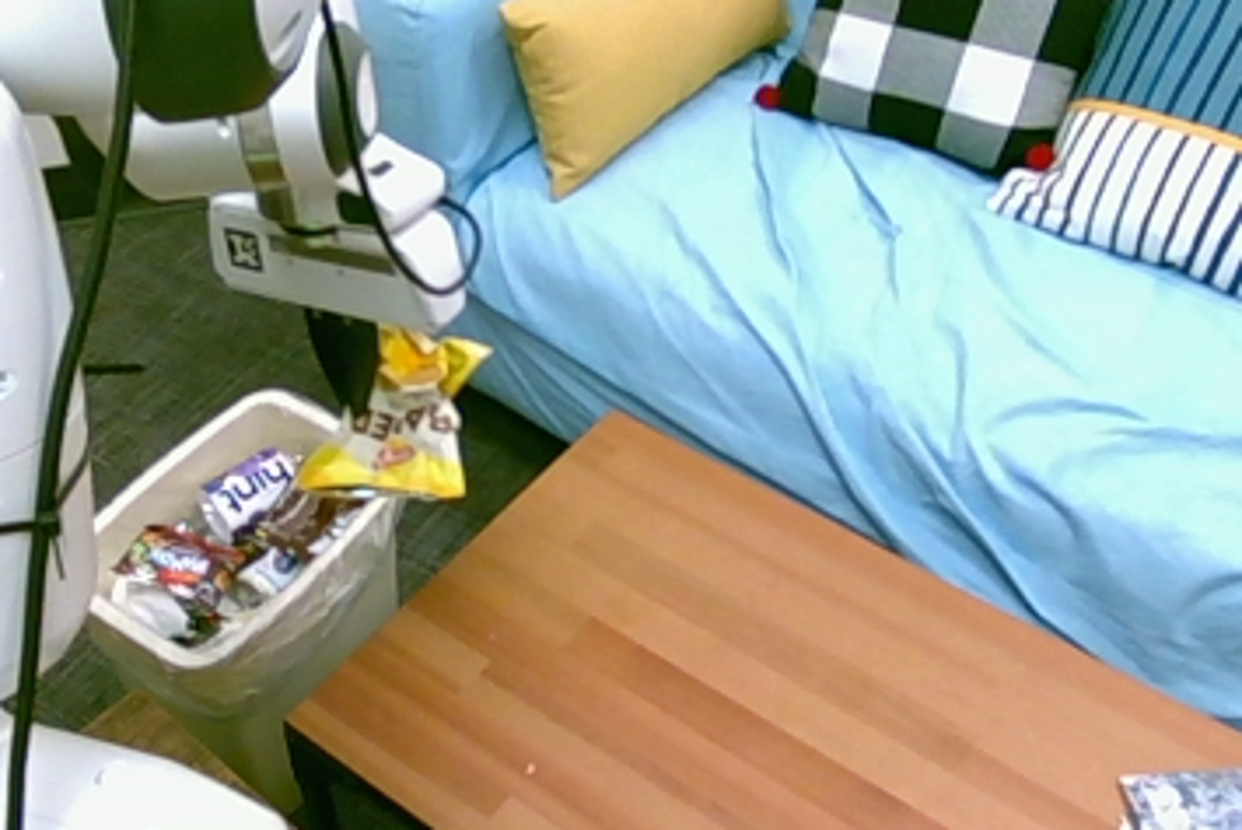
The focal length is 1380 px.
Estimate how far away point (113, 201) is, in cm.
82.5
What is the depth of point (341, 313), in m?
0.99
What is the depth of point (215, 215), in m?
0.99
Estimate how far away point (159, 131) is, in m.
0.79
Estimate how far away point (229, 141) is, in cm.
79.6
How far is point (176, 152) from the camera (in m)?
0.80
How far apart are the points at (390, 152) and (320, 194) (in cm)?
6.0
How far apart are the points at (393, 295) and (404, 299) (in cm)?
0.9
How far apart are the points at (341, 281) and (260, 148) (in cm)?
17.4
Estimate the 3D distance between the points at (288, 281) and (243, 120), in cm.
21.3
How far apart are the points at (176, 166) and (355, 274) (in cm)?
17.7
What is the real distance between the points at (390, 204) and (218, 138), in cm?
14.2
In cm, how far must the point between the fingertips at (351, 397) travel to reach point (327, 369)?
3.4
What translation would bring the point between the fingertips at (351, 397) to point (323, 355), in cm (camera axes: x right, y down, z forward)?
-1.8, -2.9, -3.0
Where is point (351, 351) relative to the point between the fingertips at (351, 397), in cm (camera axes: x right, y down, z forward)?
0.4, -3.1, -3.8
